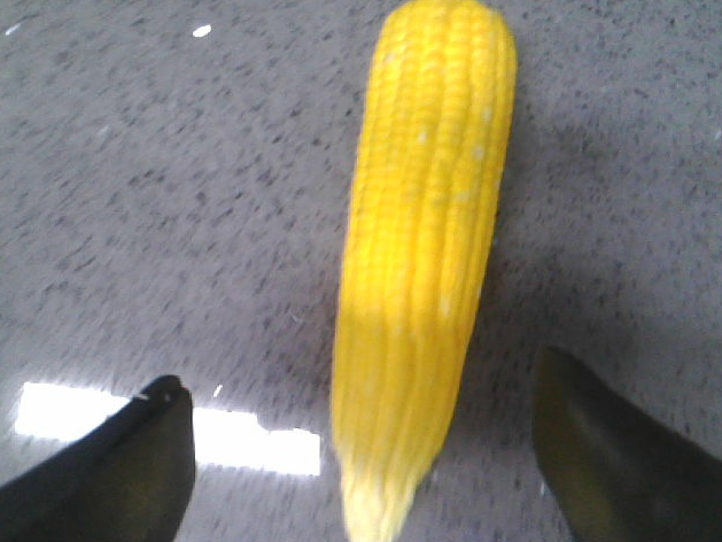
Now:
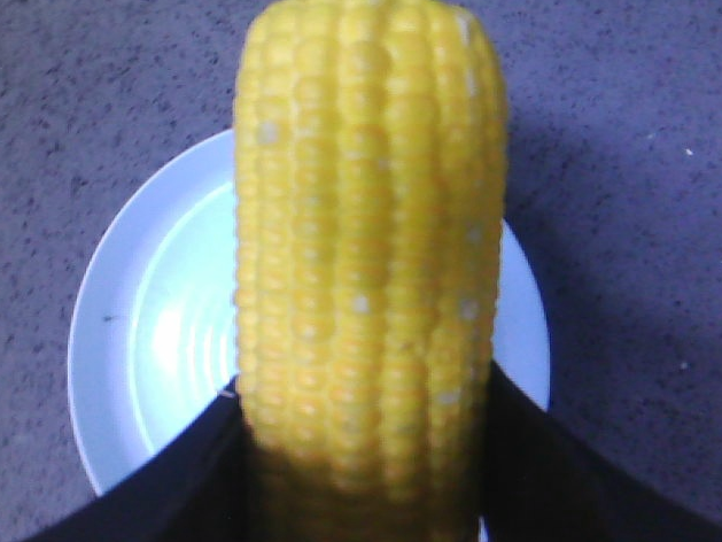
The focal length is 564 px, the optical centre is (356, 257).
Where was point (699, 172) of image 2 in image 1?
[67, 55]
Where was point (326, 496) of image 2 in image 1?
moved
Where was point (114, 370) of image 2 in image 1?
out of view
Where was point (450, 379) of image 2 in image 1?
moved
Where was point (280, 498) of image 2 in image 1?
on the gripper
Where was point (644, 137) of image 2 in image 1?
[8, 34]
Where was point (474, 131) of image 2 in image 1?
moved
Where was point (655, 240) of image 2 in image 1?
[37, 133]
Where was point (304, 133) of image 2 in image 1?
moved
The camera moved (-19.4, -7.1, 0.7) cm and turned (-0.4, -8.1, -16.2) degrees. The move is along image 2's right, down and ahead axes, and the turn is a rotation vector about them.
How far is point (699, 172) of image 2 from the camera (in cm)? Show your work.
In image 1: (67, 55)
Lens distortion: small
Corrected for the turn = (67, 55) rotated by (0.4, 8.1, 16.2) degrees = (223, 3)
Parallax in x = 223 − 699 = -476 px
Pixels from centre = 223 − 356 = -133 px
Depth = (focal length × move right − pixels from centre × move ahead) ÷ parallax = (564 × (-19.4) − (-133) × 0.7) ÷ (-476) = (-10941.6 − (-93.1)) ÷ (-476) = -10848.5 ÷ (-476) = 22.8 cm
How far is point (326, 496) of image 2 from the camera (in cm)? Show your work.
In image 1: it moved, so can't triangulate
Depth by eye ≈ 8.4 cm
